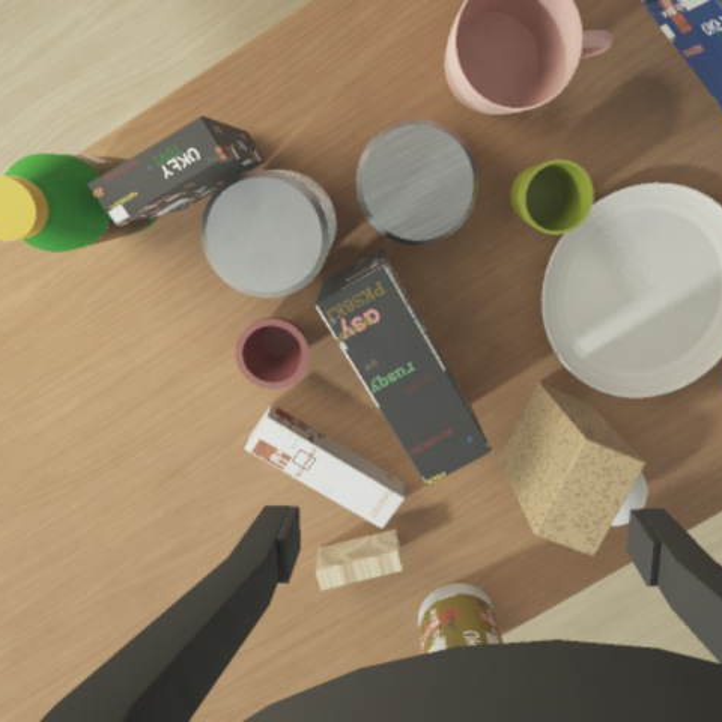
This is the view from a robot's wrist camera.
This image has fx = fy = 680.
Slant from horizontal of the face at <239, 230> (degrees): 0
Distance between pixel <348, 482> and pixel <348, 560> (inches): 2.7
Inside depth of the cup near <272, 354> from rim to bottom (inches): 1.6
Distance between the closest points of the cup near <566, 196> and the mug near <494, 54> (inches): 1.4
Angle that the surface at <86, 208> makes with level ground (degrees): 68
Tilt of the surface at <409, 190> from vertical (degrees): 90
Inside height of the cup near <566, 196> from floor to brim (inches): 2.0
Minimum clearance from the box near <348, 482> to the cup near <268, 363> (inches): 1.1
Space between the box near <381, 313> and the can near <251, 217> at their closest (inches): 0.5
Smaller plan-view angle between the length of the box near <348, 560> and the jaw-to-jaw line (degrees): 13
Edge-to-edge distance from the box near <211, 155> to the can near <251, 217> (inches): 0.2
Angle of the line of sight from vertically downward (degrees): 16
